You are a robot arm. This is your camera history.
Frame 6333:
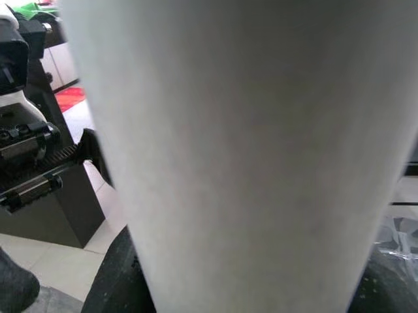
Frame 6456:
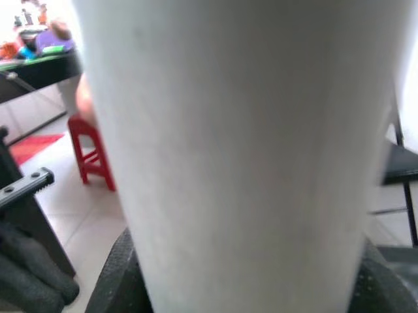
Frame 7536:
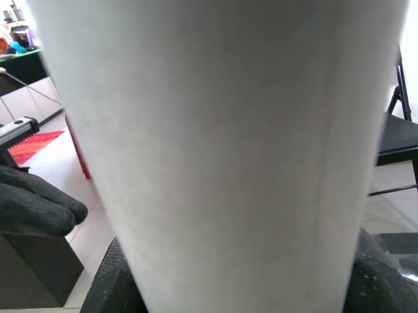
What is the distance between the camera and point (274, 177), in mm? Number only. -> 48
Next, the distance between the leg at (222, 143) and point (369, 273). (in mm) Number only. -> 49
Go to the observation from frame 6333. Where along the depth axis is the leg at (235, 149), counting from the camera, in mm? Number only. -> 44
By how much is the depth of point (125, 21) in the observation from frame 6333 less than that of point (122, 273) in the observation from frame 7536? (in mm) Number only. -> 26
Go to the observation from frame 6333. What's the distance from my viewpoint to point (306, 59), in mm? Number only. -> 38
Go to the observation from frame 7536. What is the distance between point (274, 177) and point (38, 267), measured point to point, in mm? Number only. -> 963
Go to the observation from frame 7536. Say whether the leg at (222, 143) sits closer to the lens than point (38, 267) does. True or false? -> True
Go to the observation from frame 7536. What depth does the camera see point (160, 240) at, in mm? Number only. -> 58
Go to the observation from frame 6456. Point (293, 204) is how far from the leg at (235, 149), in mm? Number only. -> 16
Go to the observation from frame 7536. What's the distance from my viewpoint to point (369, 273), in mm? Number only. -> 61
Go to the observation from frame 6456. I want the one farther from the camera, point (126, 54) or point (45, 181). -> point (45, 181)
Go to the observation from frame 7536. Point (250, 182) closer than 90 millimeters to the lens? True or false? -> True
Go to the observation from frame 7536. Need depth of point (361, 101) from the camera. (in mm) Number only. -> 44
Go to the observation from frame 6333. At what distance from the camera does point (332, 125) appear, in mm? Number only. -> 42
